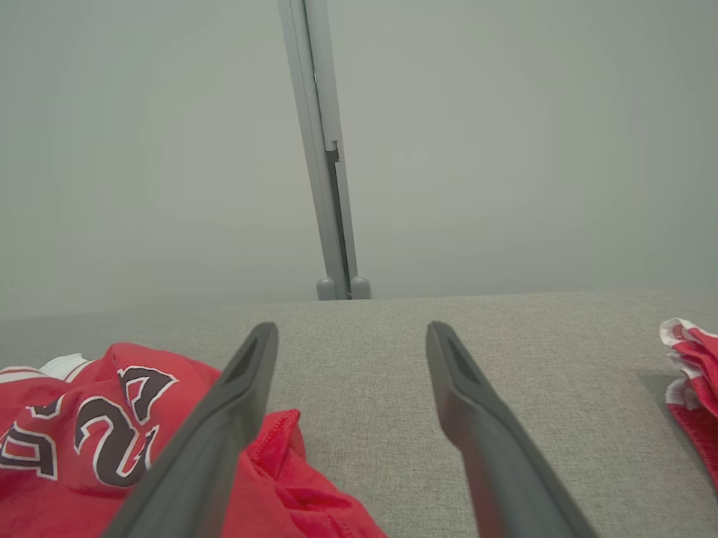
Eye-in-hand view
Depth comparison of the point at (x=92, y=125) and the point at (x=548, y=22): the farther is the point at (x=92, y=125).
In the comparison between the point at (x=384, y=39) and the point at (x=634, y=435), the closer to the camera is the point at (x=634, y=435).
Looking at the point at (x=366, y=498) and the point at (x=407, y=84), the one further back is the point at (x=407, y=84).
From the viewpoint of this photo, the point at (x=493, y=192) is 26.5 inches away.
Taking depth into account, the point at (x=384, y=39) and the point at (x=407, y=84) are 2.8 inches apart.
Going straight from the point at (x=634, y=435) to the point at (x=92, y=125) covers 35.6 inches.
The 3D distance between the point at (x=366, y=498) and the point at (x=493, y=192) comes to 23.1 inches.
